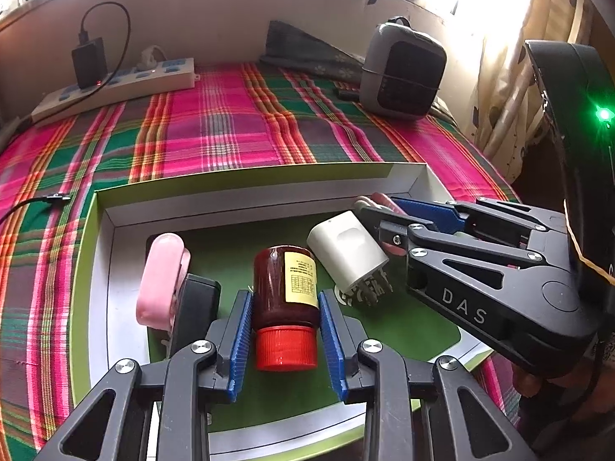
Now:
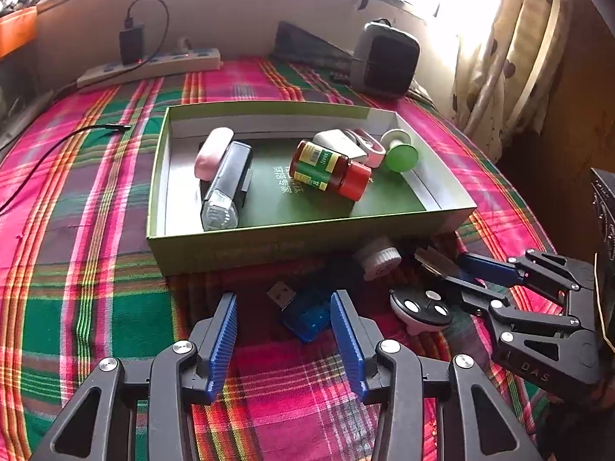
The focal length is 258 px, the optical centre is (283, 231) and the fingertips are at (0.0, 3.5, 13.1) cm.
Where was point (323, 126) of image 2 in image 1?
[324, 193]
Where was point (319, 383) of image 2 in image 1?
out of view
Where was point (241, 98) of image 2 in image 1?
[213, 138]
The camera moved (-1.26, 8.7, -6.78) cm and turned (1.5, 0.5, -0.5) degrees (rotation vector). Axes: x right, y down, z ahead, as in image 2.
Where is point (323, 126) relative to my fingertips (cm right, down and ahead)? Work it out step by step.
In image 1: (324, 193)
Lens distortion: too large to triangulate
Depth ≈ 24.7 cm
Right of the camera ≈ 4.2 cm
Down from the camera ≈ -10.7 cm
From the fingertips = (right, down, depth) - fingertips = (4.2, -10.7, 24.7) - (0.0, 3.5, 13.1) = (4.2, -14.2, 11.6) cm
Would the fingertips close on that exact spot? no
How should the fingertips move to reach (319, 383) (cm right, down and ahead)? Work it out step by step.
In image 1: out of view, so can't triangulate
Depth ≈ 11.4 cm
Right of the camera ≈ 1.8 cm
Down from the camera ≈ 7.7 cm
From the fingertips = (right, down, depth) - fingertips = (1.8, 7.7, 11.4) - (0.0, 3.5, 13.1) = (1.8, 4.2, -1.7) cm
Would the fingertips close on that exact spot? no
